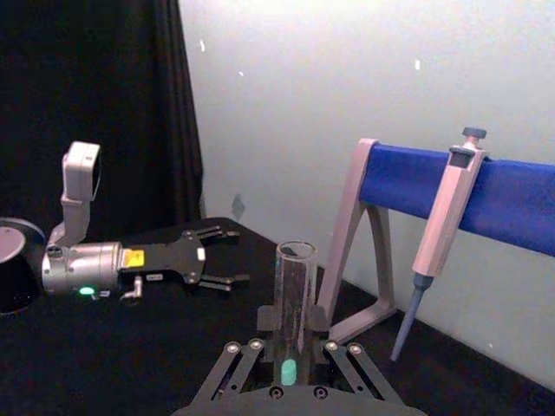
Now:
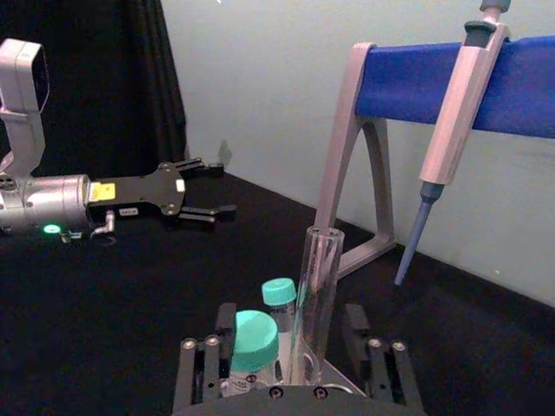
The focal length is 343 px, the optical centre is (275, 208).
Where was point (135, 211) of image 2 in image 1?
[160, 277]
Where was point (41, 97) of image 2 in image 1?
[94, 188]
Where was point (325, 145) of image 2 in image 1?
[333, 211]
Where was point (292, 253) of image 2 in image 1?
hidden
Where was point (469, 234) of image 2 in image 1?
[464, 308]
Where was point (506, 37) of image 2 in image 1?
[485, 157]
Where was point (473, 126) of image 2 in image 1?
[459, 227]
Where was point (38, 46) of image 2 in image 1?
[97, 147]
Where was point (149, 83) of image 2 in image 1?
[172, 138]
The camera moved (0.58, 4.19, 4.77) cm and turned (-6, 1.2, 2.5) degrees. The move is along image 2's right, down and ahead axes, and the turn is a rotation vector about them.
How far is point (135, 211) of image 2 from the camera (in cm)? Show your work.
Same point in image 1: (160, 277)
Lens distortion: small
With the camera's turn undone = (160, 277) rotated by (6, -1.2, -2.5) degrees = (156, 246)
Parallax in y = 246 − 211 = 35 px
Pixels from centre = 246 − 208 = 38 px
Depth = (focal length × move down − pixels from centre × move ahead) / parallax = (343 × 4.19 − 38 × 4.77) / 35 = (1437.17 − 181.26) / 35 = 1255.91 / 35 = 35.9 cm
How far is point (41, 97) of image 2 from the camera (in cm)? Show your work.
Same point in image 1: (94, 188)
Lens distortion: small
With the camera's turn undone = (94, 188) rotated by (6, -1.2, -2.5) degrees = (81, 159)
Parallax in y = 159 − 97 = 62 px
Pixels from centre = 159 − 208 = -49 px
Depth = (focal length × move down − pixels from centre × move ahead) / parallax = (343 × 4.19 − (-49) × 4.77) / 62 = (1437.17 − (-233.73)) / 62 = 1670.9 / 62 = 27.0 cm
